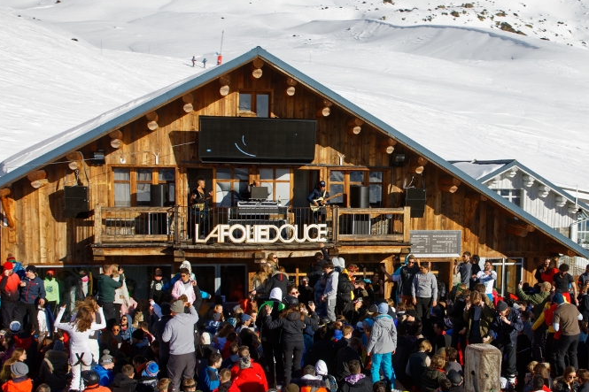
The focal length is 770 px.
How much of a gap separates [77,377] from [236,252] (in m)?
6.87

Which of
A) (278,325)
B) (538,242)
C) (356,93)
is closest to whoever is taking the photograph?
(278,325)

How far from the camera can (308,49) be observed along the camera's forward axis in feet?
224

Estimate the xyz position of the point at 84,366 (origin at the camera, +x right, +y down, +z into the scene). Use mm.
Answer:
(-2971, 2442, 11242)

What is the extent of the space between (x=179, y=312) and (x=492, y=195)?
9872 mm

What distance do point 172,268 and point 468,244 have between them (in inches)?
285

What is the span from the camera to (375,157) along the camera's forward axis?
1886 centimetres

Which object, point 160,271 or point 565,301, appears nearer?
point 565,301

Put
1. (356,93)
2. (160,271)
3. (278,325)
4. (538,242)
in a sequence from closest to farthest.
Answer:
(278,325)
(160,271)
(538,242)
(356,93)

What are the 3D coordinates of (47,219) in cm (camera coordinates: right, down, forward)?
(-536, 52, 1751)

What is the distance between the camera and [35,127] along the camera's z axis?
34.3m

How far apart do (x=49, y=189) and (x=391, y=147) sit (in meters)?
7.76

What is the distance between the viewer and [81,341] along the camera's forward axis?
11259 millimetres

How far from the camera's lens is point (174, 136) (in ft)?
59.3

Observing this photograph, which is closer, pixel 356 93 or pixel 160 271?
pixel 160 271

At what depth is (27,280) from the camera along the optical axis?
14005 millimetres

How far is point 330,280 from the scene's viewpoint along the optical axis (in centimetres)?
1458

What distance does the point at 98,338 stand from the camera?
1270cm

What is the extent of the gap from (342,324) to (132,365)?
3127 mm

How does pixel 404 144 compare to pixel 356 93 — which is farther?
pixel 356 93

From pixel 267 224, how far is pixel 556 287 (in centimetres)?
649

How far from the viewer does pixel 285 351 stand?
12001 mm

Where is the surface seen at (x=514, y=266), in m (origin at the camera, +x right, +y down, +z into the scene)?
(5.68, 1.83, 19.45)
